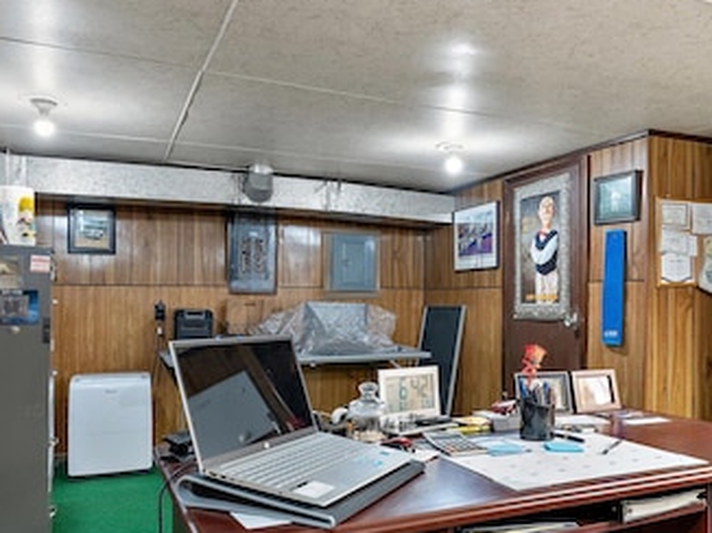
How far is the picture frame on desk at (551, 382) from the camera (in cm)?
221.0
